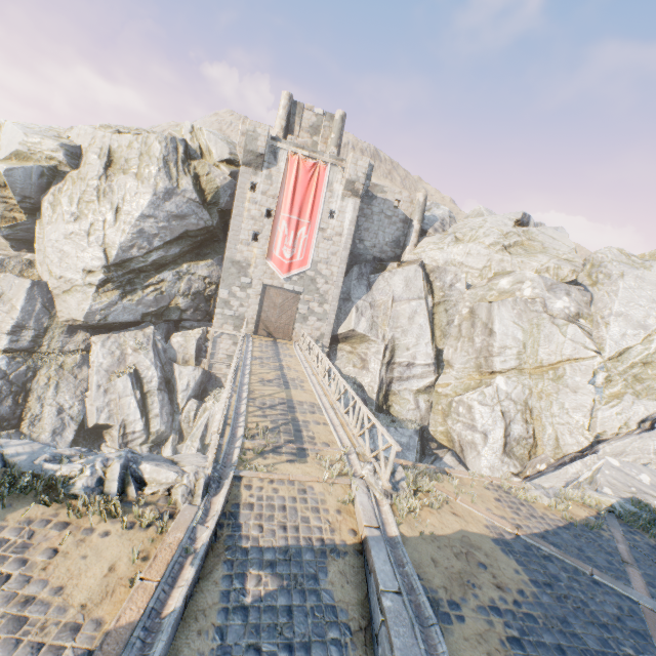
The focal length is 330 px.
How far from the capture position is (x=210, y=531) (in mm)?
5844

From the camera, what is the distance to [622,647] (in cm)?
543

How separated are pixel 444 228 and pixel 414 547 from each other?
94.4ft

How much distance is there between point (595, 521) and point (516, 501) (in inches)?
71.9

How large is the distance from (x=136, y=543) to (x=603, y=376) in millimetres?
22079

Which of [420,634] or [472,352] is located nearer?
[420,634]

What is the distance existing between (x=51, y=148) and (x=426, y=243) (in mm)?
29347

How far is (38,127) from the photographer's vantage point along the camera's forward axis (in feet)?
83.8

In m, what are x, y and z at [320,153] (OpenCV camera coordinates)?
(-0.56, -12.83, 24.08)

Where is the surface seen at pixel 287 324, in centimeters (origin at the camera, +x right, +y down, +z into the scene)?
(-318, -28, 2580)

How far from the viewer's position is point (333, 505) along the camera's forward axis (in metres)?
7.54

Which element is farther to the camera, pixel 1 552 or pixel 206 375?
pixel 206 375

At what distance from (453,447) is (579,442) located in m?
6.88

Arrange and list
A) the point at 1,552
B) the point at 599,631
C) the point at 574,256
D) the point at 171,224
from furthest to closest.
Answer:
1. the point at 574,256
2. the point at 171,224
3. the point at 599,631
4. the point at 1,552

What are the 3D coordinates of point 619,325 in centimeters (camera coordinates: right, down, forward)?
(1692, -15, 1903)

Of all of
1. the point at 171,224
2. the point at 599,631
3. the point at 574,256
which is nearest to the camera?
the point at 599,631

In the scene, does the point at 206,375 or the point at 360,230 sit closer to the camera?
the point at 206,375

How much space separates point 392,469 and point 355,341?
59.4 feet

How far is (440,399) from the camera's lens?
78.8 ft

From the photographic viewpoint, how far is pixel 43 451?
271 inches

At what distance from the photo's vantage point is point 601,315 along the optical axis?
2016cm

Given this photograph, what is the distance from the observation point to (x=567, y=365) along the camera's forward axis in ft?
64.0

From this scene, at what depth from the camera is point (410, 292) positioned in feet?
88.6
